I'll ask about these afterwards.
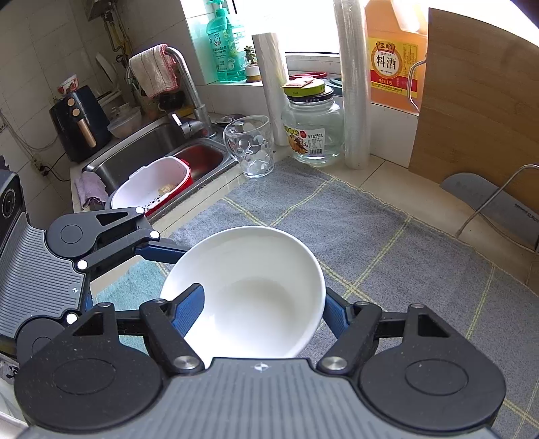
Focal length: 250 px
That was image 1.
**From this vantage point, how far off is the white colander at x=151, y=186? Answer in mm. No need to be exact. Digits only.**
610

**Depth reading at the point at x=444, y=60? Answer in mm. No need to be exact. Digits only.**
199

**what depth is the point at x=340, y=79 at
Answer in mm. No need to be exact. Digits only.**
458

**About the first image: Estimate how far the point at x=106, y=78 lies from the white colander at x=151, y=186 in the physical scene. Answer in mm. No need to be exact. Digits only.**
1104

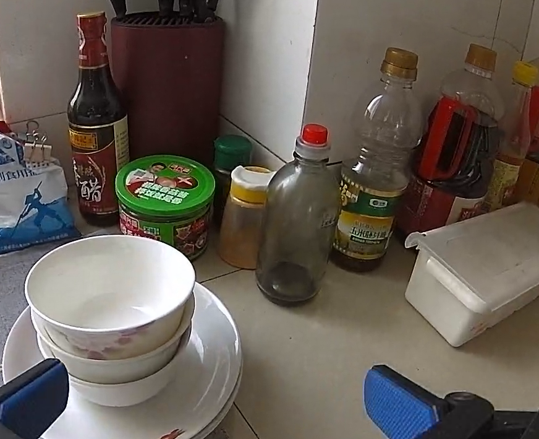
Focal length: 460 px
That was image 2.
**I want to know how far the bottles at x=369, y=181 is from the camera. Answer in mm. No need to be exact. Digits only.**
453

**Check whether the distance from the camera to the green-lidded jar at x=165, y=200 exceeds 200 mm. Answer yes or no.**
Yes

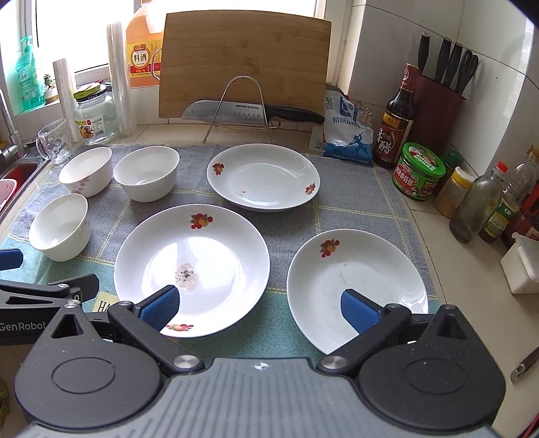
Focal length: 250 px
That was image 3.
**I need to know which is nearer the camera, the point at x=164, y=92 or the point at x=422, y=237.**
point at x=422, y=237

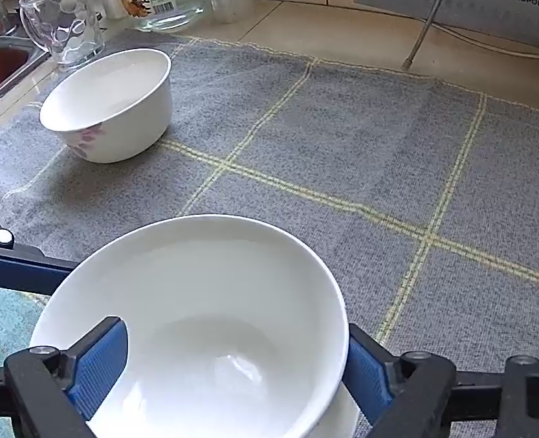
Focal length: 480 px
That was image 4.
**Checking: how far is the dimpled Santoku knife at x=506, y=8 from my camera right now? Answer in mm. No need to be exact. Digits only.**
326

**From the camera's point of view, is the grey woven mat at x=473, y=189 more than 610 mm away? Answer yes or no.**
No

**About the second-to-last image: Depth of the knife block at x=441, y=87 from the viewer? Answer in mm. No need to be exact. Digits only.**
352

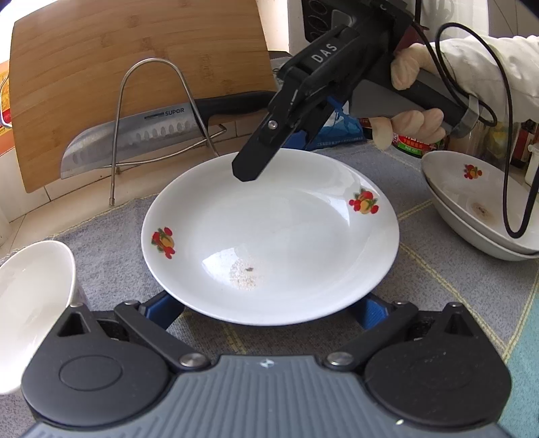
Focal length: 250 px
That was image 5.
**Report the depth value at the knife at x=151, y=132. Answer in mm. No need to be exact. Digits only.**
249

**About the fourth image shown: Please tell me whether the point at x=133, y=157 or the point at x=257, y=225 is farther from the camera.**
point at x=133, y=157

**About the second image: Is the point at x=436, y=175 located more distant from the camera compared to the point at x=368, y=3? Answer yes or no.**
Yes

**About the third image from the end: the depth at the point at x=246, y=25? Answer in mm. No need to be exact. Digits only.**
388

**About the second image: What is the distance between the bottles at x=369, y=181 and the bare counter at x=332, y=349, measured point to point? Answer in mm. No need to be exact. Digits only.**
167

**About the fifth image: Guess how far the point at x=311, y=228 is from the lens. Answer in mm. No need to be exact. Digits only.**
194

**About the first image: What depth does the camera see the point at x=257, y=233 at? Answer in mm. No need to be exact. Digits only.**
166

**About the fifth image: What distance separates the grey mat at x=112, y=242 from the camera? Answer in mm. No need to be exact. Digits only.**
201

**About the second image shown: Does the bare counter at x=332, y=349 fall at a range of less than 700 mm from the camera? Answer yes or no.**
Yes

